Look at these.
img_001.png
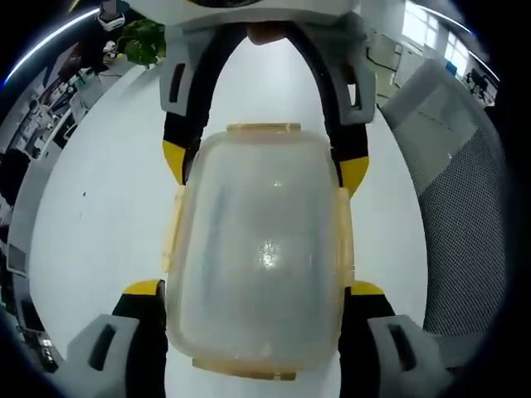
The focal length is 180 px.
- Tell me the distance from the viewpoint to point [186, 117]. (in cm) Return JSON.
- {"result_cm": 9.5}
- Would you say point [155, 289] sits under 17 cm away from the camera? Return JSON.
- {"result": true}
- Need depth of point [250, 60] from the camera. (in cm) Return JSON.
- {"result_cm": 36.5}
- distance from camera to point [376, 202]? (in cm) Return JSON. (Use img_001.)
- {"result_cm": 17.5}
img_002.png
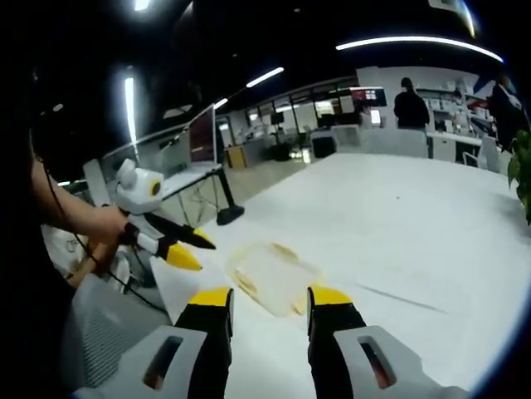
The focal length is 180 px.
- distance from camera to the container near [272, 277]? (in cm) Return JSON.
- {"result_cm": 29.8}
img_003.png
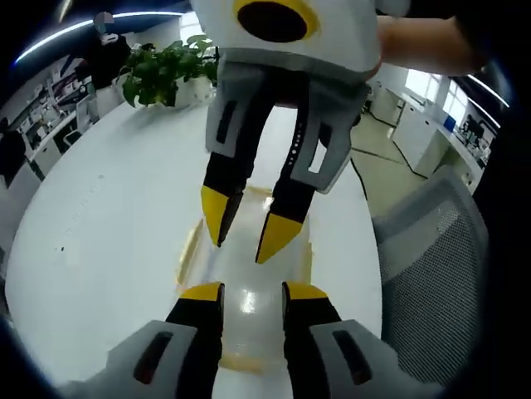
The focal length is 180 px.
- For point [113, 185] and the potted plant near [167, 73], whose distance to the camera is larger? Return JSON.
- {"result": "potted plant near [167, 73]"}
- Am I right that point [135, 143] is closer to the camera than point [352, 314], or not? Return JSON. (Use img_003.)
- {"result": false}
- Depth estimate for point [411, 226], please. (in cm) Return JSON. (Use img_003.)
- {"result_cm": 20.3}
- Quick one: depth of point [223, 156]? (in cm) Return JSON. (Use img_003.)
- {"result_cm": 10.7}
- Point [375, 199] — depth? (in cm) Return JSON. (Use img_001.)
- {"result_cm": 17.7}
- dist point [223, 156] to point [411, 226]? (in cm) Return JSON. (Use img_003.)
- {"result_cm": 29.1}
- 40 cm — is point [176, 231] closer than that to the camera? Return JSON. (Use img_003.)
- {"result": true}
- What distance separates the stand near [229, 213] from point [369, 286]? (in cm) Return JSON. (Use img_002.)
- {"result_cm": 43.9}
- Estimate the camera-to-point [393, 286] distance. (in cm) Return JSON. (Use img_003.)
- {"result_cm": 19.8}
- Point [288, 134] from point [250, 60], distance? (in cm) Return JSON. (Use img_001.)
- {"result_cm": 37.6}
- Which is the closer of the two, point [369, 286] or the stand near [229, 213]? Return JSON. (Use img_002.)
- {"result": "point [369, 286]"}
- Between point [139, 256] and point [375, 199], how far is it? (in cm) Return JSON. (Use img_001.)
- {"result_cm": 29.5}
